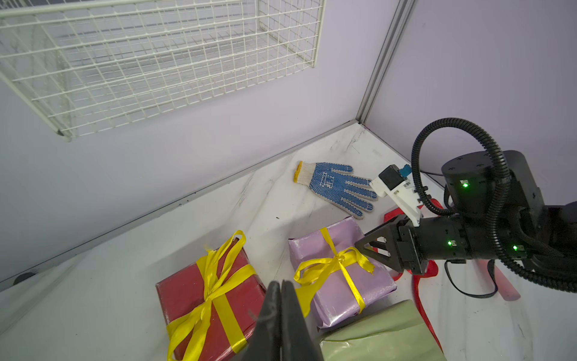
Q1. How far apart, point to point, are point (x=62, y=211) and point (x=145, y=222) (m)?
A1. Roughly 0.131 meters.

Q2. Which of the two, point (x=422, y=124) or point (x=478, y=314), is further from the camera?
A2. Point (x=422, y=124) is more distant.

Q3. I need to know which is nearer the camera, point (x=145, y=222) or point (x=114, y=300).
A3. That would be point (x=114, y=300).

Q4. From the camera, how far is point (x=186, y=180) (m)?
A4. 0.492 meters or so.

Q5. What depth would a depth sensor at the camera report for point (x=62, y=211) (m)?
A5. I'd estimate 0.369 meters.

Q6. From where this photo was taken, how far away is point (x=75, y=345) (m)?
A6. Around 0.321 meters.

